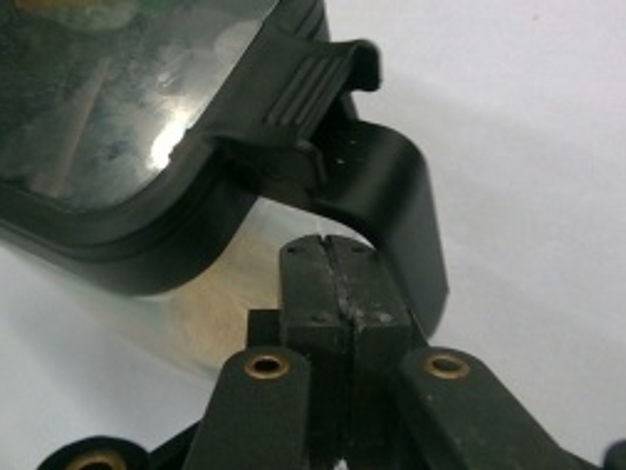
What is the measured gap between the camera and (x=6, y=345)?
0.17 meters

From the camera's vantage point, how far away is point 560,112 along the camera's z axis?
0.17 m

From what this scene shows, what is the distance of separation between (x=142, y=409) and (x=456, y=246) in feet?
0.33

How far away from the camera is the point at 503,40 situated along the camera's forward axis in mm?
191

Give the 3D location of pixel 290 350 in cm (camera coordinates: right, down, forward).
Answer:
(-0.3, 1.6, 7.3)

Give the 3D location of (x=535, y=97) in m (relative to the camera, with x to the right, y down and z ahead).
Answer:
(0.070, -0.043, 0.175)

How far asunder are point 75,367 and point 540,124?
16.1 centimetres

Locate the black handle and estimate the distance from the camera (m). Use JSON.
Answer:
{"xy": [394, 199], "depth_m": 0.089}

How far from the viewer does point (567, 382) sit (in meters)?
0.13

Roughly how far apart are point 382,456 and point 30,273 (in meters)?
0.15

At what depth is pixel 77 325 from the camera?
16.7 cm

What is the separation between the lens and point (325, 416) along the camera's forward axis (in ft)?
0.26

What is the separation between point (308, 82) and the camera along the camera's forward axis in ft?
0.27

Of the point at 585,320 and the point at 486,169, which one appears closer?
the point at 585,320

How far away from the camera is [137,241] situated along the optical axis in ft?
0.26

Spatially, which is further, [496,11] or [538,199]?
[496,11]

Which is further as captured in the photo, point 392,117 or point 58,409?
point 392,117

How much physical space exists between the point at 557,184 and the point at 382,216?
9.2 cm
